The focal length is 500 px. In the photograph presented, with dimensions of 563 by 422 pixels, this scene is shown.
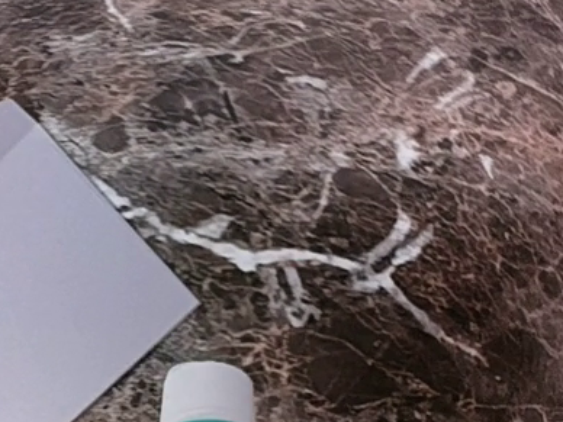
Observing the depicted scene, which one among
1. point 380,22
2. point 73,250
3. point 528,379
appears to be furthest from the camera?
point 380,22

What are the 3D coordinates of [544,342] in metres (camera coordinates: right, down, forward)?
(0.092, 0.042, 0.151)

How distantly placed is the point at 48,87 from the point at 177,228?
0.097m

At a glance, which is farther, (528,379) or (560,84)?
(560,84)

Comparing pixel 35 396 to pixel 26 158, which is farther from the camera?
pixel 26 158

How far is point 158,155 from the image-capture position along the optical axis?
0.186 m

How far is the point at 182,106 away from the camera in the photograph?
19.3 centimetres

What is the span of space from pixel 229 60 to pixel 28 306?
0.417 ft

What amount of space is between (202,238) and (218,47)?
0.084m

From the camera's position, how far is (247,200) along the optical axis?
17.6cm

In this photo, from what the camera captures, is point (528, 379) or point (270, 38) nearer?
point (528, 379)

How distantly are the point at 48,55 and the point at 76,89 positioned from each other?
1.18 inches

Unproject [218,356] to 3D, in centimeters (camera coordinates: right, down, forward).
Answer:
(-2.0, 4.8, 15.9)

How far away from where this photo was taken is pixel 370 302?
6.34 inches

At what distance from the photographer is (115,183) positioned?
0.603 ft

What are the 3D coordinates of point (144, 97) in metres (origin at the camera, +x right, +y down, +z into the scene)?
(-0.055, -0.047, 0.196)

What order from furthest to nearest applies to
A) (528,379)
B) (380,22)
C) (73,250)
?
(380,22) → (73,250) → (528,379)

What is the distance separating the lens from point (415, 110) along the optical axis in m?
0.183

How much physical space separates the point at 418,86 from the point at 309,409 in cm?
12.6

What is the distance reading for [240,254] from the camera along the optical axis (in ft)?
0.558

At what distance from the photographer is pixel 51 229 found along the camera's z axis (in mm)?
179

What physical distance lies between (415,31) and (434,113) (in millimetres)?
40

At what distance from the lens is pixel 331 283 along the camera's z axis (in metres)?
0.164
